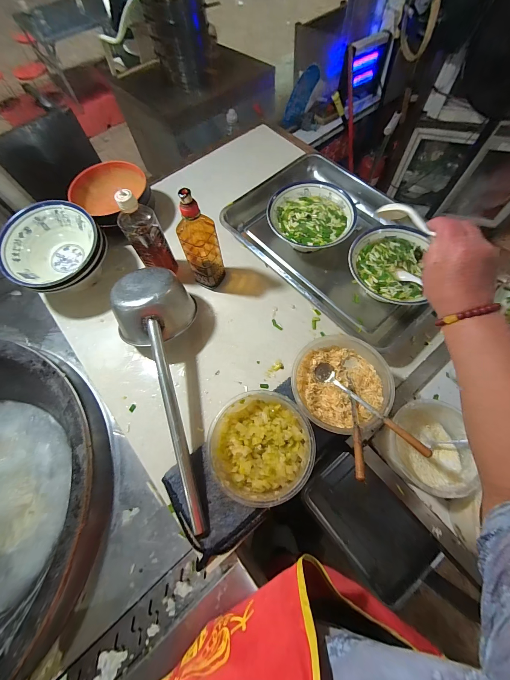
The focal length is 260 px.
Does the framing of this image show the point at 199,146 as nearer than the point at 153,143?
Yes

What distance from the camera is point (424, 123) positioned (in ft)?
4.639

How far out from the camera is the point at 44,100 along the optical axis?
163.9 centimetres

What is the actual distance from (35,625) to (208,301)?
59.2cm

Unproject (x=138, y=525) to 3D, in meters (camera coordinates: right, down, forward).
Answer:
(-0.218, 0.348, 0.495)

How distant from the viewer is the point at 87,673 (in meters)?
0.413

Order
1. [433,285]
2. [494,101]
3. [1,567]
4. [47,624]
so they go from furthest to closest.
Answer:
[494,101], [1,567], [47,624], [433,285]

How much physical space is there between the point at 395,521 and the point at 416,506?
1.581 ft

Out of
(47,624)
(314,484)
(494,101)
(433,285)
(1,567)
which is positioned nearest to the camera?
(433,285)

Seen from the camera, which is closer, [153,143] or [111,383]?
[111,383]

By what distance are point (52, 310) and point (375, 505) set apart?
1048 mm

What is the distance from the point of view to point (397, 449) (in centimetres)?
40.8

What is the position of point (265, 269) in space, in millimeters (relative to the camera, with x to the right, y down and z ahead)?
(25, -169, 635)

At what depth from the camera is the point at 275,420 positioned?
43.6cm

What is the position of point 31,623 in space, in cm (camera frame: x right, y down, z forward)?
(-32.5, 41.3, 38.5)

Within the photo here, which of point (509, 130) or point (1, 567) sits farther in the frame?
point (509, 130)

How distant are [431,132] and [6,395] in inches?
86.09

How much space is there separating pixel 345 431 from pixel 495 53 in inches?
68.45

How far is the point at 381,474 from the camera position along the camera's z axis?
1.490ft

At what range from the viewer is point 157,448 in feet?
1.641

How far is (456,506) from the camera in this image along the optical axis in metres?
0.433

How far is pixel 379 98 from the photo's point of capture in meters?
1.486

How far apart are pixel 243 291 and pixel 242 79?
157.8 centimetres
